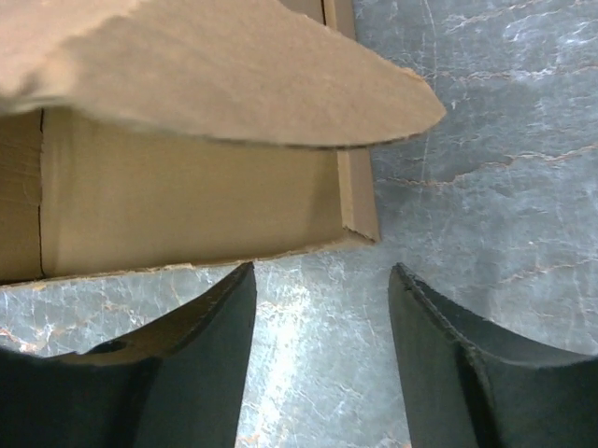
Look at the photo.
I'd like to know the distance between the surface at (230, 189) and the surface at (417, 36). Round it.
About 6 inches.

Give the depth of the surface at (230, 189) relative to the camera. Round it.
About 10 inches.

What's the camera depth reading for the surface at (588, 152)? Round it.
About 8 inches.

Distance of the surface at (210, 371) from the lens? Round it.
About 4 inches.

